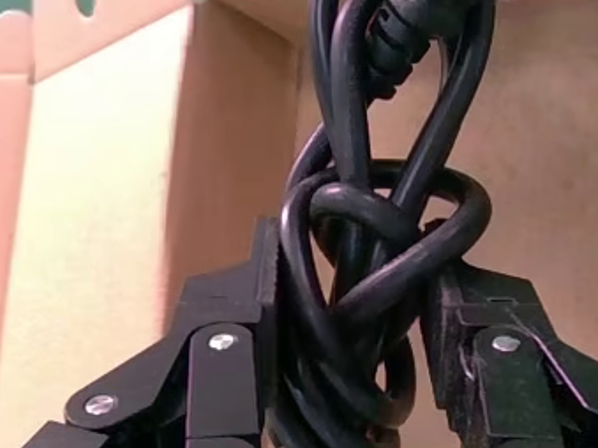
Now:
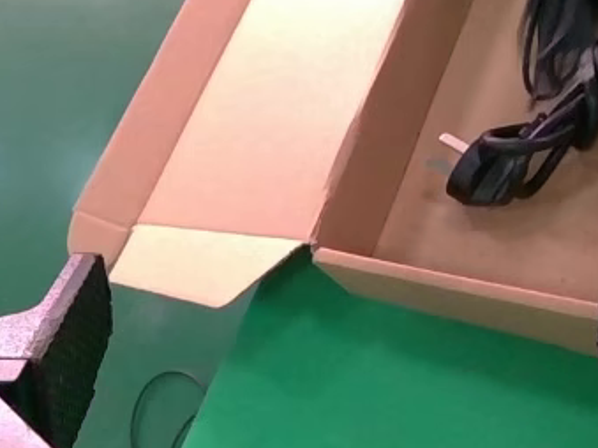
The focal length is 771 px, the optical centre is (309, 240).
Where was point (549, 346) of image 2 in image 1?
out of view
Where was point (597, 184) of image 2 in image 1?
out of view
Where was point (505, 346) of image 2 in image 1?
out of view
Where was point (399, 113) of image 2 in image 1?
hidden
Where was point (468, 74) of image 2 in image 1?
hidden
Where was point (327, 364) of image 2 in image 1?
out of view
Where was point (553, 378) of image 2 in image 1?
out of view
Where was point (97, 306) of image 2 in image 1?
on the gripper
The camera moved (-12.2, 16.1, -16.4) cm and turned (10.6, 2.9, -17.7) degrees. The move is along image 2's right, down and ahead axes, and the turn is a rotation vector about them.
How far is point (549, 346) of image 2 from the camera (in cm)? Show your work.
Match in image 1: out of view, so can't triangulate
Estimated depth ≈ 35.5 cm
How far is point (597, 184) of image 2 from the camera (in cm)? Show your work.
Match in image 1: out of view, so can't triangulate
Estimated depth ≈ 37.9 cm
